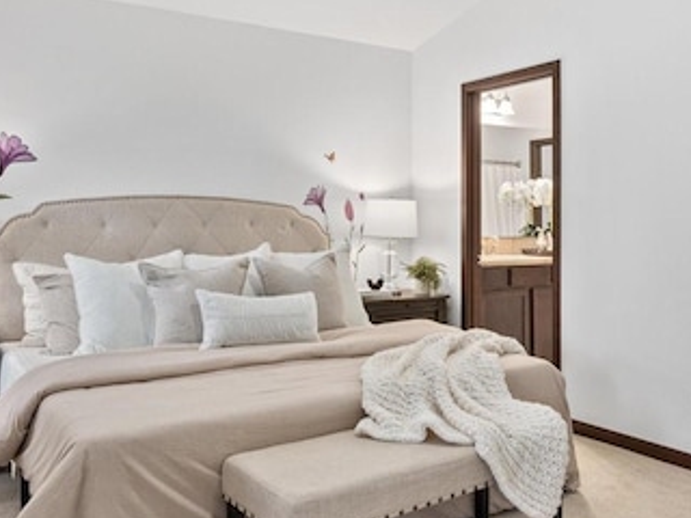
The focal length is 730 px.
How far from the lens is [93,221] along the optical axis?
13.2ft

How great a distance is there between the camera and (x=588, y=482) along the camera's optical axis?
11.0 feet

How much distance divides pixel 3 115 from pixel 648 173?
11.0ft

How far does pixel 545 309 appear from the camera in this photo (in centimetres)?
535

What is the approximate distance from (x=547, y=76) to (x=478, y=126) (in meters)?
0.70

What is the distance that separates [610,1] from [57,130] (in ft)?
9.99

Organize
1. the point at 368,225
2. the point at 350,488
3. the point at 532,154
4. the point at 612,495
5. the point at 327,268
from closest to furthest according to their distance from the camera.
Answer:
the point at 350,488
the point at 612,495
the point at 327,268
the point at 368,225
the point at 532,154

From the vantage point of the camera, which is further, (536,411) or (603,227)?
(603,227)

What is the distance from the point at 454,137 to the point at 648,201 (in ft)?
5.15

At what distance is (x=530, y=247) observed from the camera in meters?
6.70

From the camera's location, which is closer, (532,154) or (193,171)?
(193,171)

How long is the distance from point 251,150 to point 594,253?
2.16 meters

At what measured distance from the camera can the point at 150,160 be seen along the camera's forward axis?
4.25 meters

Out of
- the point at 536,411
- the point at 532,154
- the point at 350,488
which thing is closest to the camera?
the point at 350,488

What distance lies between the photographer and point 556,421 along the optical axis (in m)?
2.47

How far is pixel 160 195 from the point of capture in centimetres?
428

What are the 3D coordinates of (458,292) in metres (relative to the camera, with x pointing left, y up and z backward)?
(-0.77, -0.22, -4.94)

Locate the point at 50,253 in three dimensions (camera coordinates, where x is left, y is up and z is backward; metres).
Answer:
(1.56, 0.03, -3.88)

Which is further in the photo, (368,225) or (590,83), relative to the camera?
(368,225)

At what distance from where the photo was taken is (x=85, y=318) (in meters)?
3.32

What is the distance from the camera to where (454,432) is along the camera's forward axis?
2343 mm

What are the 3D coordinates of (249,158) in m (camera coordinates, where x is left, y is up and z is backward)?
(0.61, 0.64, -4.61)

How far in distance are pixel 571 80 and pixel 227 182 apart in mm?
2111
